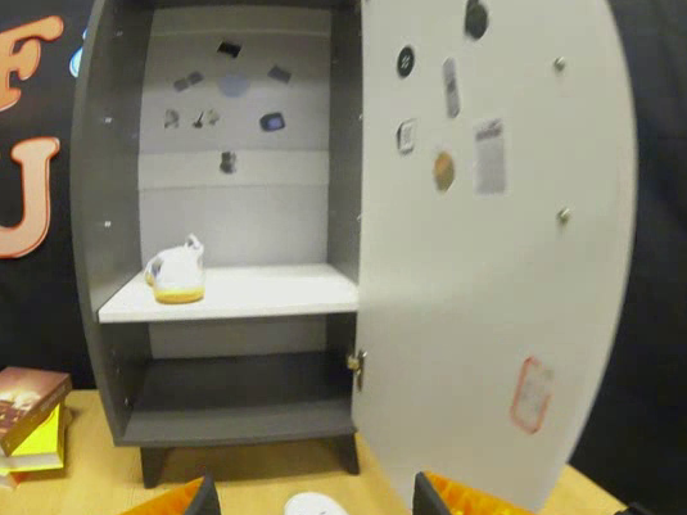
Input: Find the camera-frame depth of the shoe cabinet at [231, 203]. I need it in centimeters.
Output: around 73 cm
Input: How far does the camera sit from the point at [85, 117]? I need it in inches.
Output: around 15 in
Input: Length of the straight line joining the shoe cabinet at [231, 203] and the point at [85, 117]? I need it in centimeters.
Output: around 36 cm
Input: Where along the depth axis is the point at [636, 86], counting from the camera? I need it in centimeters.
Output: around 82 cm
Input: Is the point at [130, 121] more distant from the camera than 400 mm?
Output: yes
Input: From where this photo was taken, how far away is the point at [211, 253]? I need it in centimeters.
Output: around 74 cm
